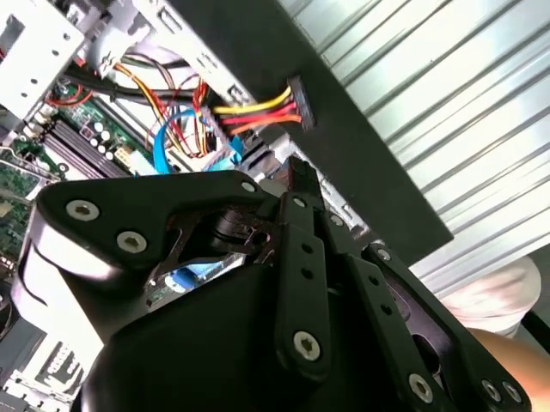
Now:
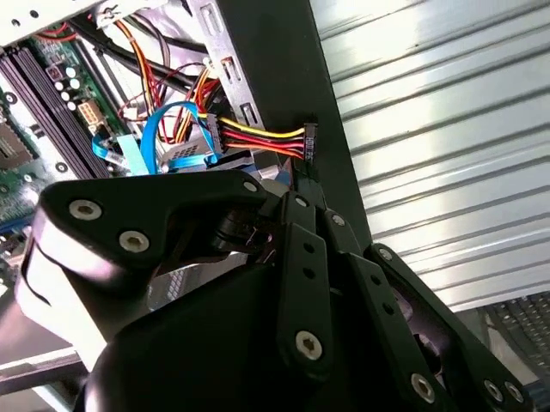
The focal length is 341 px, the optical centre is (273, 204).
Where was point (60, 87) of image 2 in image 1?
[95, 143]
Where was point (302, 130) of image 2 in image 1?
[289, 88]
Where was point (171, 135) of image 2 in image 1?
[197, 150]
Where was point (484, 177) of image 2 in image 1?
[540, 76]
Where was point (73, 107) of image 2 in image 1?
[111, 156]
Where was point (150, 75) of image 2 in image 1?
[158, 101]
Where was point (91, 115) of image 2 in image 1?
[127, 157]
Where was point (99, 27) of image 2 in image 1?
[103, 76]
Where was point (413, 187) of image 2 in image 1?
[459, 117]
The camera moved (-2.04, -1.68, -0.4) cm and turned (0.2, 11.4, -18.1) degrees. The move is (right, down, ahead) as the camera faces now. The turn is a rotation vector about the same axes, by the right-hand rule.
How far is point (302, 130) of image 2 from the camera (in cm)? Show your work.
In image 1: (289, 88)
Lens distortion: small
Corrected for the turn = (289, 88) rotated by (-0.2, -11.4, 18.1) degrees = (257, 89)
Disparity in x = 257 - 302 = -45 px
Pixels from centre = 257 - 273 = -16 px
Depth = (focal length · move right - pixels from centre · move ahead) / disparity = (341 · (-2.04) - (-16) · (-0.4)) / (-45) = (-695.64 - 6.4) / (-45) = -702.04 / (-45) = 15.6 cm
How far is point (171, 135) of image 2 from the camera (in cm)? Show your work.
In image 1: (197, 150)
Lens distortion: small
Corrected for the turn = (197, 150) rotated by (-0.2, -11.4, 18.1) degrees = (145, 115)
Disparity in x = 145 - 171 = -26 px
Pixels from centre = 145 - 273 = -128 px
Depth = (focal length · move right - pixels from centre · move ahead) / disparity = (341 · (-2.04) - (-128) · (-0.4)) / (-26) = (-695.64 - 51.2) / (-26) = -746.84 / (-26) = 28.7 cm
